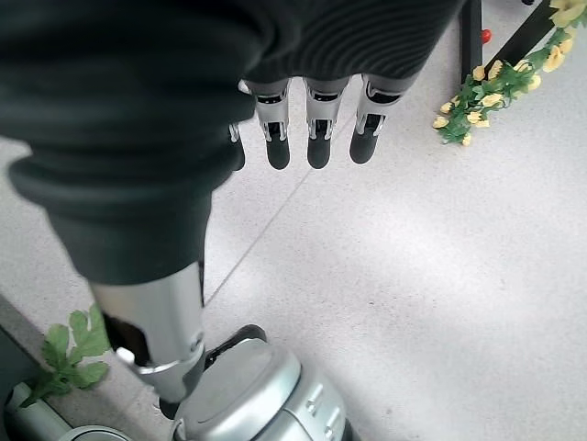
Depth to the spot at pixel (143, 377), please. Report lengths in cm. Use a full sentence.
Looking through the camera, the spot at pixel (143, 377) is about 8.5 cm away.
What's the distance to the spot at pixel (224, 385) from the camera position? Report lengths in cm. Tell me briefly.
The depth of the spot at pixel (224, 385) is 21.5 cm.
The spot at pixel (27, 354) or the spot at pixel (271, 37): which one is farther away from the camera? Use a full sentence.
Seen from the camera, of the spot at pixel (27, 354) and the spot at pixel (271, 37) the further one is the spot at pixel (27, 354).
